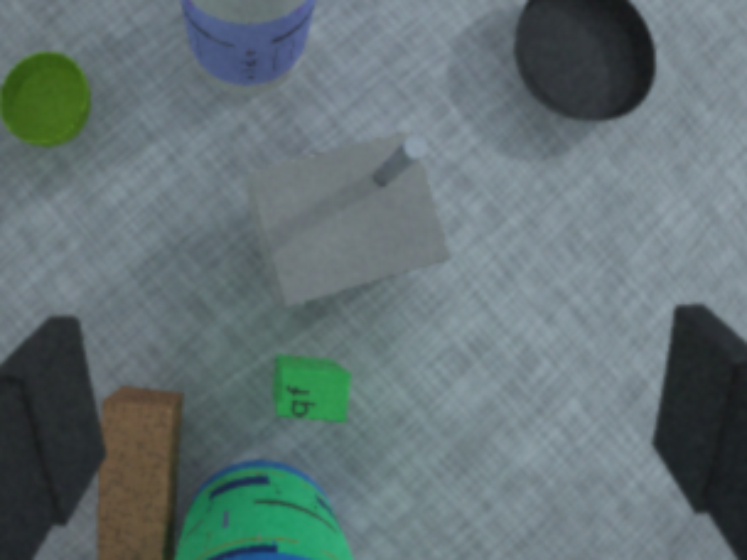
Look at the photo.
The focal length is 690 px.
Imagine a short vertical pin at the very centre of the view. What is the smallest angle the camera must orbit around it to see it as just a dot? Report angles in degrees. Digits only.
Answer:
10
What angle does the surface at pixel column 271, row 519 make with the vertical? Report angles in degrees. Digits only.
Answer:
0
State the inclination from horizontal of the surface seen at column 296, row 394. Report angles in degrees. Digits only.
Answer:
0
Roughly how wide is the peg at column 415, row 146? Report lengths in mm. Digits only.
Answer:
7
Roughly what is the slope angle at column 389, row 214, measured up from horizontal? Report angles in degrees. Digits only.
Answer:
0
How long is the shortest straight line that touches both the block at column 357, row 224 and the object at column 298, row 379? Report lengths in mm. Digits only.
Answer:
22
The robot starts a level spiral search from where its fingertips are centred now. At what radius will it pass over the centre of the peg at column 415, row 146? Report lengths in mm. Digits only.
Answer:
62
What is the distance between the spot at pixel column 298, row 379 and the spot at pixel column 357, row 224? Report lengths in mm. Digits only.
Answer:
61
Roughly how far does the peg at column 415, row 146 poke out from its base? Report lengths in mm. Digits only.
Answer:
50
